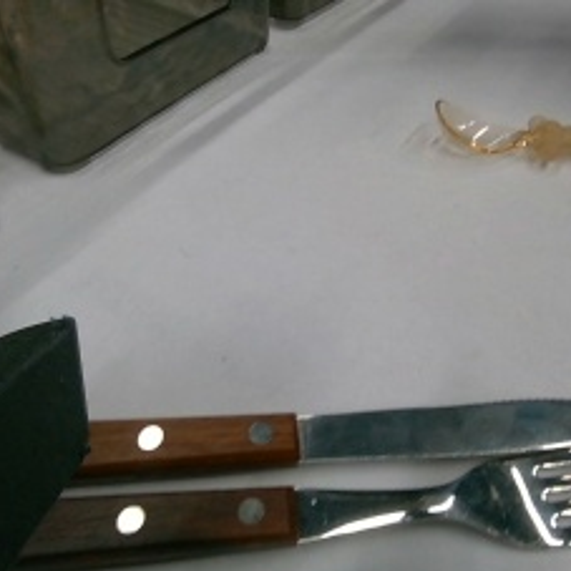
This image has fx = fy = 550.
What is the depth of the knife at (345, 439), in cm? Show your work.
Actual span ≈ 1.2 cm
Endpoints: (344, 414), (346, 459)
Span in pixels = √((346 − 344)² + (459 − 414)²) = 45 px
Depth = focal length × actual span ÷ span in pixels = 550 × 1.2 ÷ 45 = 14.7 cm
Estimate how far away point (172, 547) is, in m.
0.120
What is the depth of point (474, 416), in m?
0.151
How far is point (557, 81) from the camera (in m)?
0.301
